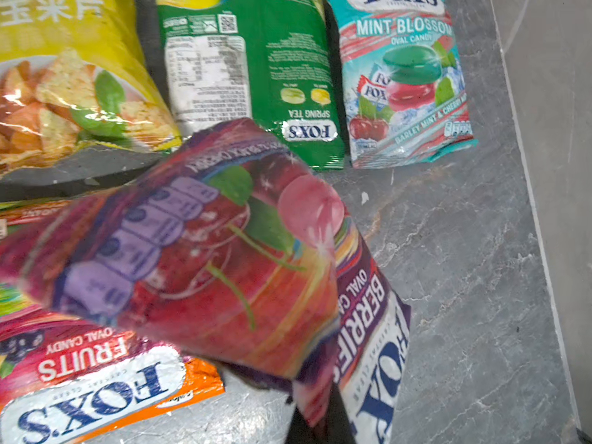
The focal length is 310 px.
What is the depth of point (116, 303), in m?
0.07
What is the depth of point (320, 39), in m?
0.25
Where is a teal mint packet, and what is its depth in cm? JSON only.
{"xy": [401, 73], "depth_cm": 25.7}
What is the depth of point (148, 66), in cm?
23.3
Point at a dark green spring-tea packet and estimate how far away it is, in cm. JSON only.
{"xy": [244, 54], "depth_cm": 22.3}
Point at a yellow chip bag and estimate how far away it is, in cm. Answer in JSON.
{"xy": [40, 73], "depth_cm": 17.1}
